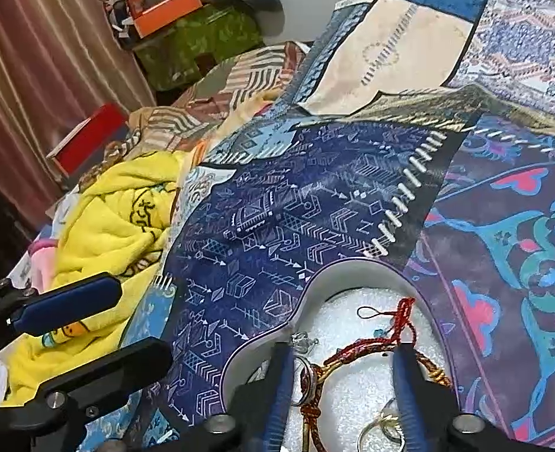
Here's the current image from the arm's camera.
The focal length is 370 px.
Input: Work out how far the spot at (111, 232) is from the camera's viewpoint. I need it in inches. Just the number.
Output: 18.3
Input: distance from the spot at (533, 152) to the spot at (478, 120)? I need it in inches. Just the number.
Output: 2.3
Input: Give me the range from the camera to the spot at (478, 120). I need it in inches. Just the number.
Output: 9.6
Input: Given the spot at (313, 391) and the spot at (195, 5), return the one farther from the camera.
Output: spot at (195, 5)
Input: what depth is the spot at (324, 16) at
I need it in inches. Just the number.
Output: 56.4
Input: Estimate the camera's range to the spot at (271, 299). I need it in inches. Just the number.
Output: 8.0
